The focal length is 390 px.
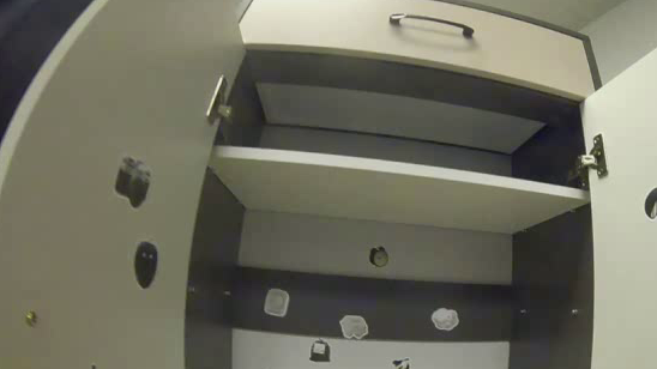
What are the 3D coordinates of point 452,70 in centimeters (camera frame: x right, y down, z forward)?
(14.9, -17.1, 45.5)

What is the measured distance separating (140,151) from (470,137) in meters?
0.55

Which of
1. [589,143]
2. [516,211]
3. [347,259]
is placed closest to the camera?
[589,143]

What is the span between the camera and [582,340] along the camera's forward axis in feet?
1.19

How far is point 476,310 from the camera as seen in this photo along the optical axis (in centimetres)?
60.7

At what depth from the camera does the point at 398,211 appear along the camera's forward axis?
58.3 cm

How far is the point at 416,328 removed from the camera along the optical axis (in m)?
0.61

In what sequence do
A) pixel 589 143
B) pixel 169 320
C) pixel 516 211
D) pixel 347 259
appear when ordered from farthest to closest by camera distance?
pixel 347 259 → pixel 516 211 → pixel 589 143 → pixel 169 320

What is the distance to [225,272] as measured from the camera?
0.56 m

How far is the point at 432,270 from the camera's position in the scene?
0.64 m

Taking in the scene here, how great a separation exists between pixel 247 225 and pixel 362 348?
318mm

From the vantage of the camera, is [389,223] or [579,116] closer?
[579,116]

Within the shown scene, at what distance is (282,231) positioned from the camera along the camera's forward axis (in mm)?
680

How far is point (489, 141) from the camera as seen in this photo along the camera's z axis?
2.166 feet

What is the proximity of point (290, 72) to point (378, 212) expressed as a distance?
282mm

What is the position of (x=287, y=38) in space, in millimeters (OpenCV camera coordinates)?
(-63, -211, 463)

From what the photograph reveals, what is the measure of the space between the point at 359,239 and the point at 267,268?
17.4cm

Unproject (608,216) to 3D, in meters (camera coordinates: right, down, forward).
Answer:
(0.317, 0.033, 0.353)

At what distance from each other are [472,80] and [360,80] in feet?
0.50

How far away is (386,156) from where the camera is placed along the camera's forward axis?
0.71m

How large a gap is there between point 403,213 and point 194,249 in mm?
329

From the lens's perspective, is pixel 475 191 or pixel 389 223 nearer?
pixel 475 191

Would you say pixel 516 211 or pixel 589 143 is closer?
pixel 589 143
